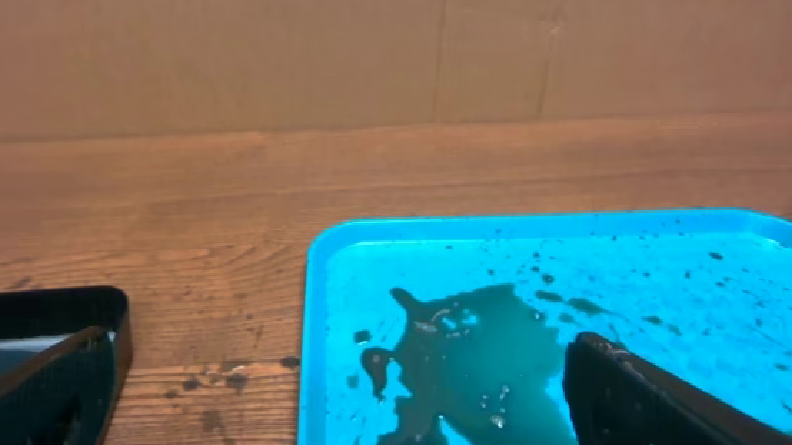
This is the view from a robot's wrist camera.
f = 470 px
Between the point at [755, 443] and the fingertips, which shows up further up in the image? the fingertips
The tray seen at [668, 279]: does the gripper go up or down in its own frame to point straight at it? down
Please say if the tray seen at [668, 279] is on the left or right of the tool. right
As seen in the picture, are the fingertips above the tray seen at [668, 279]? no
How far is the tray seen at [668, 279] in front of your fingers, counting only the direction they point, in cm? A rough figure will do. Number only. 21
